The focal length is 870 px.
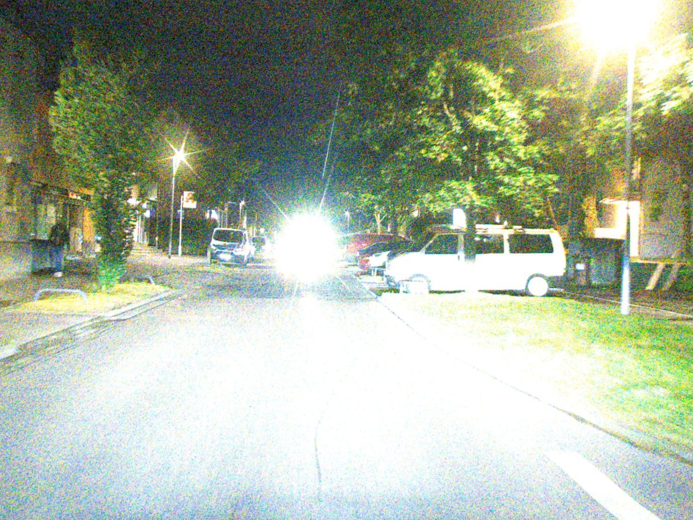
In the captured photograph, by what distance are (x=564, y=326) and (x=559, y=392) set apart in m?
6.47

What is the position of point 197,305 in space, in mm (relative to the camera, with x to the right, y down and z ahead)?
(-3419, 984, 19993)

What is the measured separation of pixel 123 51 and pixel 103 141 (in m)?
2.24

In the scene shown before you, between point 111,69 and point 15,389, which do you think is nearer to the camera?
point 15,389

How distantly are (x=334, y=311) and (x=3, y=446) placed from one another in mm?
13104

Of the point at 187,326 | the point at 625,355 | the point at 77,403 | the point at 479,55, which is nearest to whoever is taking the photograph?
the point at 77,403

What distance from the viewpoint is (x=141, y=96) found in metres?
20.9

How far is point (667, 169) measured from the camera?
3889cm

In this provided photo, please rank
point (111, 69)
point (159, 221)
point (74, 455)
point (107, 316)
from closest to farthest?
point (74, 455), point (107, 316), point (111, 69), point (159, 221)

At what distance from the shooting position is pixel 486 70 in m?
19.9

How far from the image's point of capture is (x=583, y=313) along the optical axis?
689 inches

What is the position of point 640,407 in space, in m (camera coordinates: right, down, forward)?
(2.69, 1.28, 8.06)

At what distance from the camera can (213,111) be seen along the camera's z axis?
133ft

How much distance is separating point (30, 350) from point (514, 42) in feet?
42.6

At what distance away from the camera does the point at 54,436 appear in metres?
6.75

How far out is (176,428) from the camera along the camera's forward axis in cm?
709

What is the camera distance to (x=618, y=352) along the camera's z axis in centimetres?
1077

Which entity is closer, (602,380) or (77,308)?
(602,380)

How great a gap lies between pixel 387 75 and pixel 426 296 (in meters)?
5.38

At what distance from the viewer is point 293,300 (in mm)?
22729

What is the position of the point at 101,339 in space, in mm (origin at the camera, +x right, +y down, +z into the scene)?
(-3709, 1141, 13219)

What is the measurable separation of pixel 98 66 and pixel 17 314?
6.76 m

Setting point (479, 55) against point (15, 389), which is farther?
point (479, 55)
